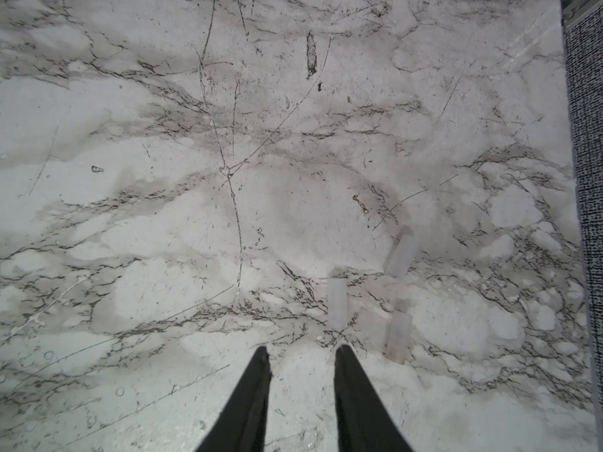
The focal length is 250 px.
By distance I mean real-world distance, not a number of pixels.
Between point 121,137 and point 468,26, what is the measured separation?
0.35 m

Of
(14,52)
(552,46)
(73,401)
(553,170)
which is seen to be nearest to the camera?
(73,401)

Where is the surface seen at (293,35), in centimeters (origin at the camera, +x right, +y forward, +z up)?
(-0.7, 23.4, 16.8)

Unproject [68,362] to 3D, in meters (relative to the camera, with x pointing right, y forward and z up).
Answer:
(-0.161, 0.179, -0.088)

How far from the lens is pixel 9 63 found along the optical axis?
0.20 meters

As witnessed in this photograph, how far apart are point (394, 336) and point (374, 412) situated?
0.514 feet

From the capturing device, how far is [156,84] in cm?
21.1

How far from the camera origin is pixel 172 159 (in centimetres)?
20.5

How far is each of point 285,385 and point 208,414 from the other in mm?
57

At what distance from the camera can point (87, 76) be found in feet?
0.67

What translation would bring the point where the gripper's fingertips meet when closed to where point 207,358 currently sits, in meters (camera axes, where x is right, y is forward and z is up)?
(-0.072, 0.094, -0.043)

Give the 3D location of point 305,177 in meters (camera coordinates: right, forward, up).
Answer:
(0.003, 0.218, 0.039)

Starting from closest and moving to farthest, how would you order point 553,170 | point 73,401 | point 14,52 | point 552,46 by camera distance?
point 73,401 < point 14,52 < point 553,170 < point 552,46

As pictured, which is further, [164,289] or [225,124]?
[225,124]

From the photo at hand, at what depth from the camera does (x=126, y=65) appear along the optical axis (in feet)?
0.69

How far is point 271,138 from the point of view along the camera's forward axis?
0.22m

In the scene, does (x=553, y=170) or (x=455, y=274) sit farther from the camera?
(x=553, y=170)

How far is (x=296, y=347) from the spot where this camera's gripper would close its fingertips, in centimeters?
11.2

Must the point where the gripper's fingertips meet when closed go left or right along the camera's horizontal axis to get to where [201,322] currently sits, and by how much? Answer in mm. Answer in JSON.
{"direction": "left", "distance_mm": 78}

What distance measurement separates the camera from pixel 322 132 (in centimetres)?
22.6

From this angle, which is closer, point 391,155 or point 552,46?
point 391,155

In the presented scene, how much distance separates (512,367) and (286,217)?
0.767 ft

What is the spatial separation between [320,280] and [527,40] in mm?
337

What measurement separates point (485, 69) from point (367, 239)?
21.8 cm

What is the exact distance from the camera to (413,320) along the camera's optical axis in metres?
0.22

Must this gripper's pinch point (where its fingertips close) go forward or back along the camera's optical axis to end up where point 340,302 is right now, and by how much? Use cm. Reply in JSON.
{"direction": "forward", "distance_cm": 11.3}

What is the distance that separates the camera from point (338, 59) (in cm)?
23.8
